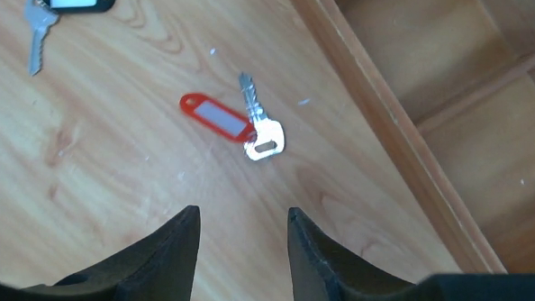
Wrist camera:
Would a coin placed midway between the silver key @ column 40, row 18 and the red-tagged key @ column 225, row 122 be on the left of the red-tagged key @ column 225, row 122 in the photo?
Yes
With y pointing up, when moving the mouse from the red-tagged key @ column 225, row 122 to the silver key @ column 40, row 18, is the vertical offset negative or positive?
Positive
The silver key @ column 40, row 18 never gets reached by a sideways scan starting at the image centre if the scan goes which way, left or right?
Right
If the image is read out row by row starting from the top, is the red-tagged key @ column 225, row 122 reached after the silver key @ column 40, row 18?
Yes
